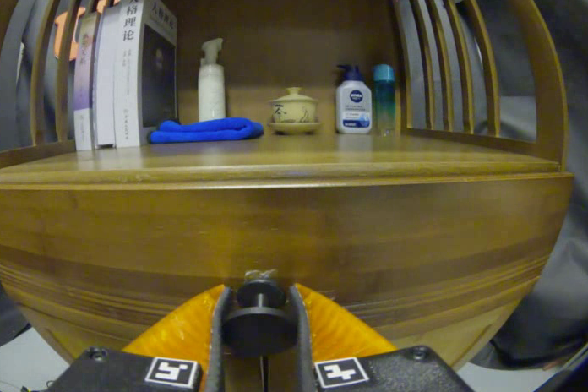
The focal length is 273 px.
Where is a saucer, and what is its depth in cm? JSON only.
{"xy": [295, 129], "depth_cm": 39.5}
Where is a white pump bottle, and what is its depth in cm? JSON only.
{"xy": [212, 85], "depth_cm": 40.9}
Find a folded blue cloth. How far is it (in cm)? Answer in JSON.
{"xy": [205, 129], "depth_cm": 33.1}
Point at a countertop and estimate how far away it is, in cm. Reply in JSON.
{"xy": [267, 165], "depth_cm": 13.1}
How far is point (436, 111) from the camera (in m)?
0.345
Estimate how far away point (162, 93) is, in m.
0.384
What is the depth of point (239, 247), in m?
0.129
